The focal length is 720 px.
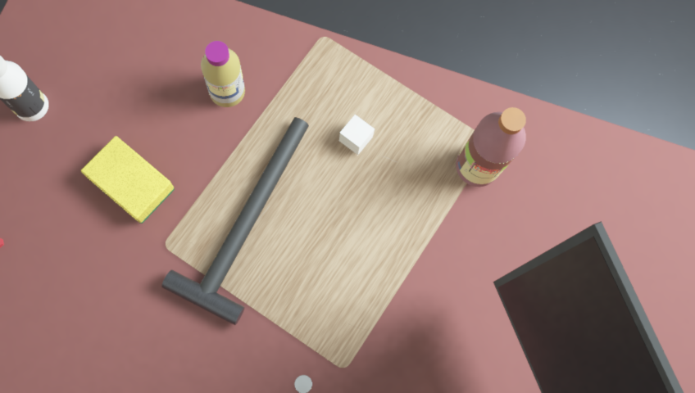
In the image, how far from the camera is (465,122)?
1060mm

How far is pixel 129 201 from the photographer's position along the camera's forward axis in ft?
3.168

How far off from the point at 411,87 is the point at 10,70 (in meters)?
0.546

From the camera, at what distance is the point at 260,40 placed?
1.076m

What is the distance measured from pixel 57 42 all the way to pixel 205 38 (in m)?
0.214

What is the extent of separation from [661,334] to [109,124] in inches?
32.61

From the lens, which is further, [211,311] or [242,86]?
[242,86]

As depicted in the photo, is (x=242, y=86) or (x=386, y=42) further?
(x=386, y=42)

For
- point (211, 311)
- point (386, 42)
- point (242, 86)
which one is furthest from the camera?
point (386, 42)

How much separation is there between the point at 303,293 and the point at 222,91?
0.979 feet

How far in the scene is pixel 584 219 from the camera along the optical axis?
1.032 m

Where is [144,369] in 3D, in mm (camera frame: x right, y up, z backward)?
(-266, -227, -944)

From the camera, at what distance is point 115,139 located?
3.238 feet

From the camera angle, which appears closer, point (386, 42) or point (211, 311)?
point (211, 311)

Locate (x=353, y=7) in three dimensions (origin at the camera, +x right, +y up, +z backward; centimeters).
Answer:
(1.6, 47.9, -182.8)

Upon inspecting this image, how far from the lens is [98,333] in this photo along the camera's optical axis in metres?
0.953

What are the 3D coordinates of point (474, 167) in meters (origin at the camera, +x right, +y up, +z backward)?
(0.170, 0.039, -0.971)

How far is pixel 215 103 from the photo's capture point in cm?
104.4

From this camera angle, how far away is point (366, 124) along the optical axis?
39.83 inches

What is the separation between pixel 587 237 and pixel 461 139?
449 mm

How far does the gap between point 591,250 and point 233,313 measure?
0.494 meters

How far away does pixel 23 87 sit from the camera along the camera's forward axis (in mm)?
943

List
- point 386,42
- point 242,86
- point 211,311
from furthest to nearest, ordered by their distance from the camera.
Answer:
point 386,42, point 242,86, point 211,311
